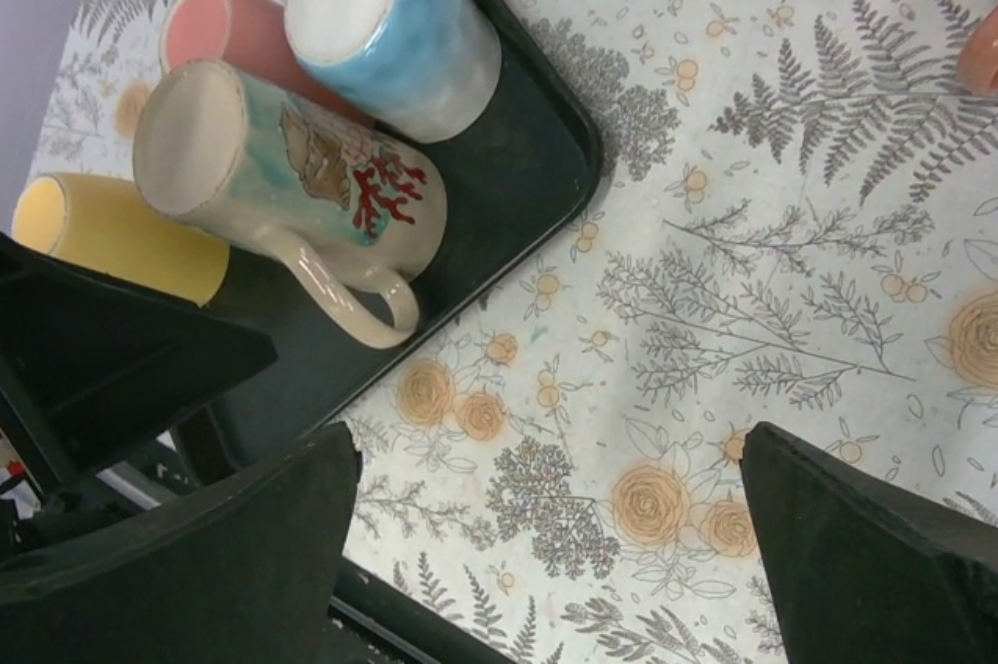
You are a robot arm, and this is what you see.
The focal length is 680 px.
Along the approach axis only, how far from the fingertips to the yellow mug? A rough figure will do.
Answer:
approximately 23cm
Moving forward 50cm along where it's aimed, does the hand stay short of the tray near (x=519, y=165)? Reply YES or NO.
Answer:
NO
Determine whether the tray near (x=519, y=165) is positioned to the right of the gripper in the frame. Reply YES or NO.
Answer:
NO
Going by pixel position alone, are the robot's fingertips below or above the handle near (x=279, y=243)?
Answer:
below
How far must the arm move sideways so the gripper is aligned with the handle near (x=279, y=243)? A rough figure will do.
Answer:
13cm left
